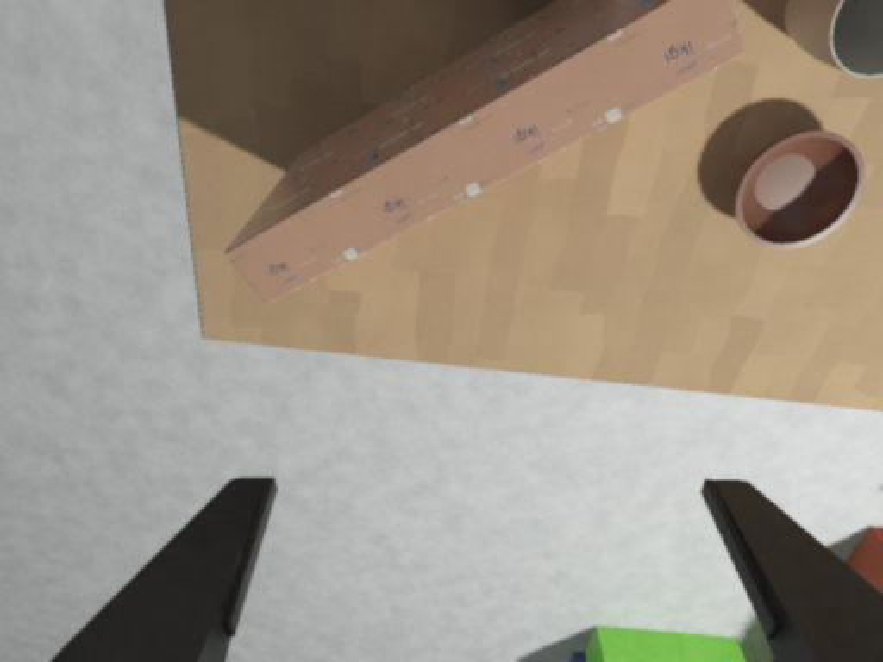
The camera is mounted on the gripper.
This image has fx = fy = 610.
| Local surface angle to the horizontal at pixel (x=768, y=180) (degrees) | 2 degrees |
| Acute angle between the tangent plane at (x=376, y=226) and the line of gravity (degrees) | 90 degrees |
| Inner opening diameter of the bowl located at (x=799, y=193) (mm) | 81 mm |
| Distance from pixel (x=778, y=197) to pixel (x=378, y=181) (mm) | 343 mm |
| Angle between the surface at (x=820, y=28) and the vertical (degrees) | 1 degree |
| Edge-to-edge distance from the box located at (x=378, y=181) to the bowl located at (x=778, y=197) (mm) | 127 mm |
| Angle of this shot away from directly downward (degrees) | 32 degrees |
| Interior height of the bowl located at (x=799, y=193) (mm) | 23 mm |
